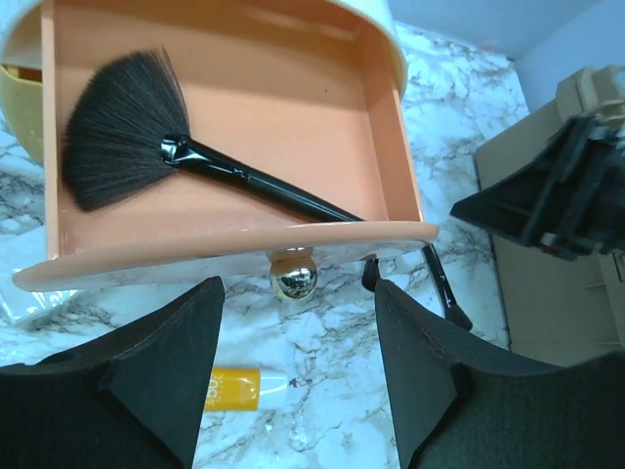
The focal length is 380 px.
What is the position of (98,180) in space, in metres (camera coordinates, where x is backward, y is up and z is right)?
(-0.167, 0.026, -0.096)

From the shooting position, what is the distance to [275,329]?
1.250ft

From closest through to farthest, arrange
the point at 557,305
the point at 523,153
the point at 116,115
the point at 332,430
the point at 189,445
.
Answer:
the point at 189,445 → the point at 116,115 → the point at 332,430 → the point at 557,305 → the point at 523,153

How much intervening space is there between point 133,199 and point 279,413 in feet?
0.87

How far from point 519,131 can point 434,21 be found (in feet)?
0.83

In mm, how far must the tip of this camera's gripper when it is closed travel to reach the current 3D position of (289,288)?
27

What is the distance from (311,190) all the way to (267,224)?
0.120ft

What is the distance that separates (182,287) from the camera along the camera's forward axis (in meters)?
0.35

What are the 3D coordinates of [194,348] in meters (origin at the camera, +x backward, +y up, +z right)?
(-0.113, -0.032, -0.036)

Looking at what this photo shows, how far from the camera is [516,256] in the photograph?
53.8 centimetres

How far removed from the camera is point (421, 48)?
633mm

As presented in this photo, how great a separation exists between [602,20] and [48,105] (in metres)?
0.87

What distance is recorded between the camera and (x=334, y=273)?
0.43m

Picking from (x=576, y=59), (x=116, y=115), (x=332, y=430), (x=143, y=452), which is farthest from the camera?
(x=576, y=59)

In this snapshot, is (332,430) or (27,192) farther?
(332,430)

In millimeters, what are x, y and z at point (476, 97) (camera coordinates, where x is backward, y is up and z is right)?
(-673, 251, 284)

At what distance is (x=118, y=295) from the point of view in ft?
1.06

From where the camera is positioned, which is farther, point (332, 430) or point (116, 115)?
point (332, 430)

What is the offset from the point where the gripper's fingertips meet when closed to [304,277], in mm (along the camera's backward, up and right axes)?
(-24, 2, 1)

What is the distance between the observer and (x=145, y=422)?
0.08 meters

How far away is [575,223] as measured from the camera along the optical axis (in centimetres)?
27.3

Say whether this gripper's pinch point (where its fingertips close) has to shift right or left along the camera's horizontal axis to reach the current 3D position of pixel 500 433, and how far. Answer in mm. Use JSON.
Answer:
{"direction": "right", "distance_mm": 34}

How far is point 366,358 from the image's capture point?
423mm

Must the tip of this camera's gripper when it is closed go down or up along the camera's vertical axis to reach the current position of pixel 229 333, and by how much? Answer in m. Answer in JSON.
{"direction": "down", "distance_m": 0.070}

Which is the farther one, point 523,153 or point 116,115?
point 523,153

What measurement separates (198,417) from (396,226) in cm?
10.7

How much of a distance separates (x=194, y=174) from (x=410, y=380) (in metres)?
0.15
